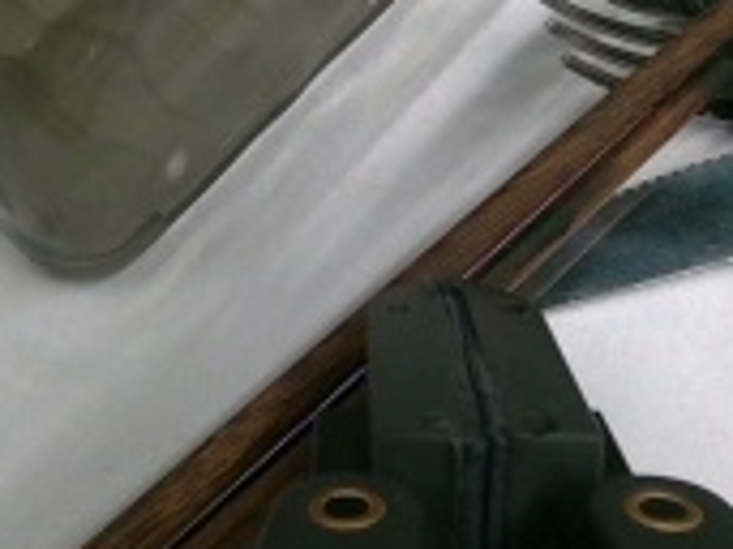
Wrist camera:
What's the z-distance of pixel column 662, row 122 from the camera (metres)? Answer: about 0.132 metres
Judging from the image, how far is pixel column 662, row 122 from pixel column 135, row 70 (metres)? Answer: about 0.074 metres
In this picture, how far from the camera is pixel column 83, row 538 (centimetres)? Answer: about 10.6 centimetres
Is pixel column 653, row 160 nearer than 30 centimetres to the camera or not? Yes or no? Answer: yes
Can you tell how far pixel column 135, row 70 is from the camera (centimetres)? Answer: about 10.0 centimetres
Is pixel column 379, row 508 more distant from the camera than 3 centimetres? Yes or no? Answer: yes
